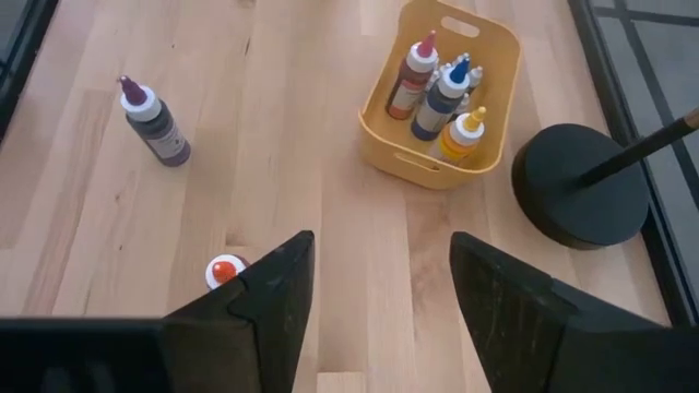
If the gripper moves 400 millimetres in the direction it points, is it still short of the yellow tray at (x=394, y=151), or not? -> no
If the gripper moves 100 millimetres in the direction it points, is it still short of the yellow-topped bottle at (x=454, y=145), or not? -> yes
If the gripper moves 600 millimetres in the direction it points, is it still short of the blue-capped bottle at (x=445, y=96), or not? -> no
Could you work out how far sideways the hand needs to shift to line up with the yellow-topped bottle at (x=454, y=145) in mm? Roughly is fine. Spell it out. -> ninety millimetres to the right
Does aligning the hand with the blue-capped bottle at (x=445, y=96) involve moving right? -> yes
The gripper needs to line up with the yellow tray at (x=394, y=151); what side-to-side move does that take in mm? Roughly is fine. Spell it out. -> thirty-three millimetres to the right
